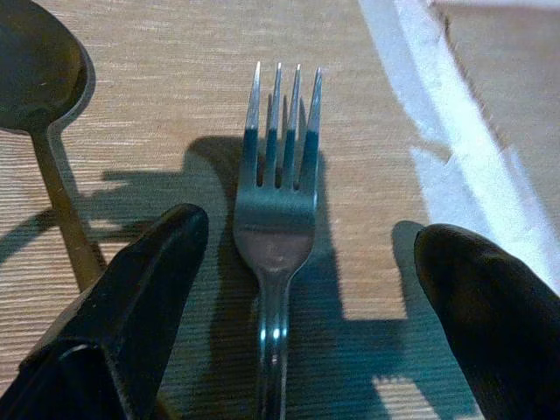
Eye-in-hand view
**how far away is the steel fork @ (277, 200) from the spoon @ (34, 70)**
10.4 cm

**Depth to the steel fork @ (277, 200), please.**
11.6 cm

**Straight-line distance, the point at (107, 84) to the point at (114, 150)?**
3.2 cm

**Could you figure out which of the point at (287, 407) and the spoon @ (34, 70) is farther away?**
the spoon @ (34, 70)

**Estimate the distance from the camera to the point at (114, 150).**
12.5 cm

